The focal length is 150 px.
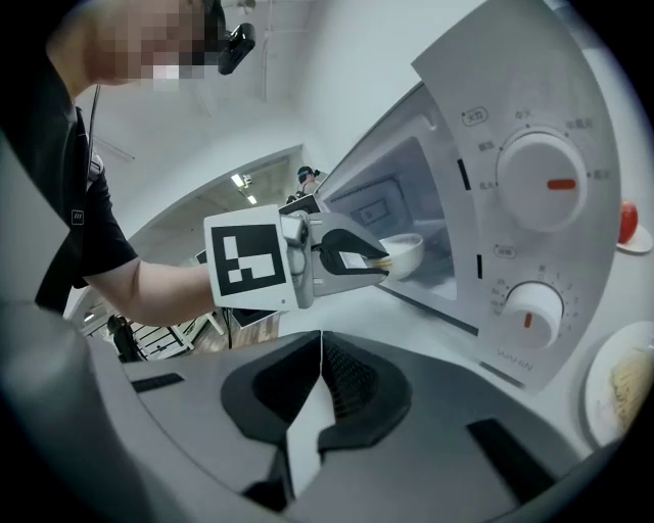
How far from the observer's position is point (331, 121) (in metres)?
1.517

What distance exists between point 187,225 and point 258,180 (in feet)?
7.528

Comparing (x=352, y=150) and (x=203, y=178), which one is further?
(x=203, y=178)

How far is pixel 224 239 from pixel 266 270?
0.131ft

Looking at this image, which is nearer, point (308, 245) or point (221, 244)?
point (221, 244)

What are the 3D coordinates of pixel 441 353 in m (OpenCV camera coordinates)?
(0.138, 0.113, 0.142)

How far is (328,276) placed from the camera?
16.8 centimetres

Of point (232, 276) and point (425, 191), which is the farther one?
point (425, 191)

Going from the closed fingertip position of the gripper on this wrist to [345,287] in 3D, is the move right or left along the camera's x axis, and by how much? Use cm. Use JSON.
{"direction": "right", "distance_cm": 2.9}

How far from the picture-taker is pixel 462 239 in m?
0.111

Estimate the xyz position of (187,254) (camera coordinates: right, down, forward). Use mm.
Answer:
(-3891, -117, 3478)

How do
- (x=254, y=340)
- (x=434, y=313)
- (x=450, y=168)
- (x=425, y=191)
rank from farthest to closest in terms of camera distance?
(x=254, y=340) > (x=425, y=191) > (x=434, y=313) > (x=450, y=168)

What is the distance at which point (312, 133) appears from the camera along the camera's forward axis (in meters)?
2.028

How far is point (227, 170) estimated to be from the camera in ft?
6.034

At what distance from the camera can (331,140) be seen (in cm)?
176.3

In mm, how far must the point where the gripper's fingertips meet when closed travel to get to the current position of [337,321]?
205

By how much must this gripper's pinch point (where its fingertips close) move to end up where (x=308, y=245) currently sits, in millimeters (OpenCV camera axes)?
(-12, -67, 54)

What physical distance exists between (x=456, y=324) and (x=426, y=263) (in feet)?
0.377

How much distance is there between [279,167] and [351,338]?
14.642 ft

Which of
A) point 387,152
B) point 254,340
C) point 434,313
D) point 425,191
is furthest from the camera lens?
point 254,340

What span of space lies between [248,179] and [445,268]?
450.1 cm

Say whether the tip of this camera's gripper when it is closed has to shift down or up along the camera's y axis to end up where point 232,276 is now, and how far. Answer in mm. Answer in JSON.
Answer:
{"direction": "up", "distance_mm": 40}

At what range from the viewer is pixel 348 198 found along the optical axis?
1.302 ft

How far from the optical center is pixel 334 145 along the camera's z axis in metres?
1.775

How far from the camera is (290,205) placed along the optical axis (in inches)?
14.28

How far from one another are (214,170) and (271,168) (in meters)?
2.051

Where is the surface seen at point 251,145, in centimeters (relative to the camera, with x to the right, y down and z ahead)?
(-111.1, -169.9, 187.3)
